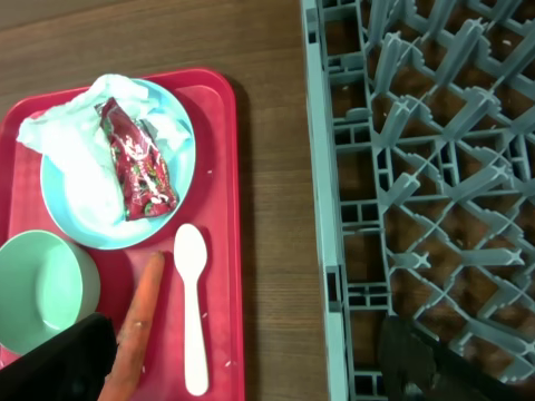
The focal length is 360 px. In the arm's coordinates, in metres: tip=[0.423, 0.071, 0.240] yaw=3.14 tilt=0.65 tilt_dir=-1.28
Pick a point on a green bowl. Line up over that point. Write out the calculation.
Green bowl: at (40, 289)
Spot straight below the gripper: (303, 286)
Offset right in the image ~ -0.288 m
Offset up in the image ~ -0.008 m
Image right, in the arm's axes = (cos(yaw), sin(yaw)) = (cos(3.14), sin(3.14)) = (-1.000, 0.002)
Image up, in the arm's axes = (-sin(yaw), cos(yaw)) = (-0.002, -1.000)
Move = offset right * image right + offset up * image up = -0.288 * (-1.000, 0.002) + (-0.008) * (-0.002, -1.000) = (0.288, 0.007) m
Target = tip + move = (0.423, 0.071) + (0.288, 0.007) = (0.711, 0.078) m
Distance to move = sqrt(0.288**2 + 0.007**2) = 0.288 m
Lined up before moving (within 0.02 m)? 0.288 >= 0.02, so no
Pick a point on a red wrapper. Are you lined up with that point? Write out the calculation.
Red wrapper: at (139, 163)
Spot straight below the gripper: (303, 286)
Offset right in the image ~ -0.162 m
Offset up in the image ~ 0.122 m
Image right, in the arm's axes = (cos(yaw), sin(yaw)) = (cos(3.14), sin(3.14)) = (-1.000, 0.002)
Image up, in the arm's axes = (-sin(yaw), cos(yaw)) = (-0.002, -1.000)
Move = offset right * image right + offset up * image up = -0.162 * (-1.000, 0.002) + 0.122 * (-0.002, -1.000) = (0.162, -0.122) m
Target = tip + move = (0.423, 0.071) + (0.162, -0.122) = (0.585, -0.051) m
Distance to move = sqrt(0.162**2 + (-0.122)**2) = 0.203 m
Lined up (within 0.02 m)? 0.203 >= 0.02, so no
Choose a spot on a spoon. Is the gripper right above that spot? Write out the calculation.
Spoon: at (188, 248)
Spot straight below the gripper: (303, 286)
Offset right in the image ~ -0.109 m
Offset up in the image ~ 0.035 m
Image right, in the arm's axes = (cos(yaw), sin(yaw)) = (cos(3.14), sin(3.14)) = (-1.000, 0.002)
Image up, in the arm's axes = (-sin(yaw), cos(yaw)) = (-0.002, -1.000)
Move = offset right * image right + offset up * image up = -0.109 * (-1.000, 0.002) + 0.035 * (-0.002, -1.000) = (0.109, -0.035) m
Target = tip + move = (0.423, 0.071) + (0.109, -0.035) = (0.532, 0.036) m
Distance to move = sqrt(0.109**2 + (-0.035)**2) = 0.114 m
Lined up (within 0.02 m)? 0.114 >= 0.02, so no
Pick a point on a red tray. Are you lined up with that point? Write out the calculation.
Red tray: at (198, 87)
Spot straight below the gripper: (303, 286)
Offset right in the image ~ -0.106 m
Offset up in the image ~ 0.209 m
Image right, in the arm's axes = (cos(yaw), sin(yaw)) = (cos(3.14), sin(3.14)) = (-1.000, 0.002)
Image up, in the arm's axes = (-sin(yaw), cos(yaw)) = (-0.002, -1.000)
Move = offset right * image right + offset up * image up = -0.106 * (-1.000, 0.002) + 0.209 * (-0.002, -1.000) = (0.106, -0.209) m
Target = tip + move = (0.423, 0.071) + (0.106, -0.209) = (0.529, -0.138) m
Distance to move = sqrt(0.106**2 + (-0.209)**2) = 0.234 m
Lined up (within 0.02 m)? 0.234 >= 0.02, so no
